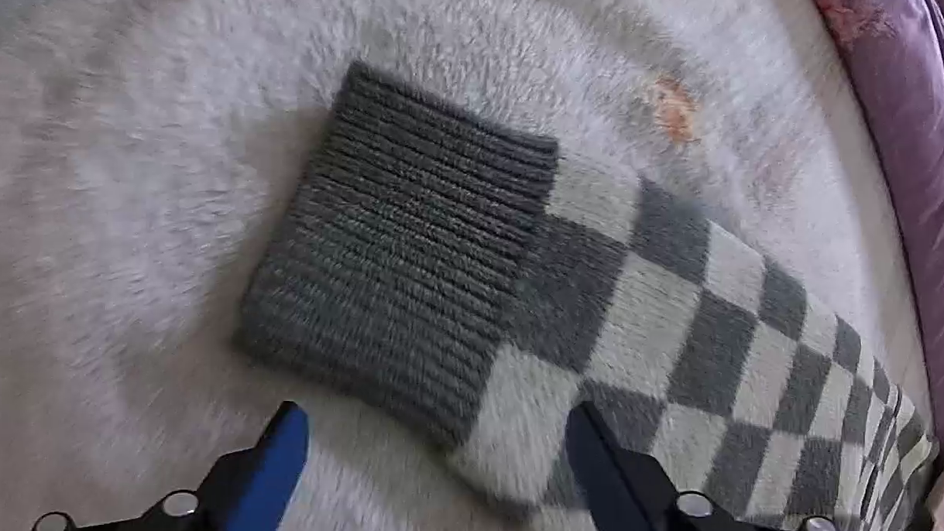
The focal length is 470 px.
Query: What depth does the camera see the ribbed grey cuff at (399, 246) at?
Result: 16.3 centimetres
Query: Width across the ribbed grey cuff at (399, 246), please.
Result: 8.8 centimetres
Query: How long would a straight line from the white fluffy blanket at (128, 177) to the ribbed grey cuff at (399, 246) be?
Result: 10.9 centimetres
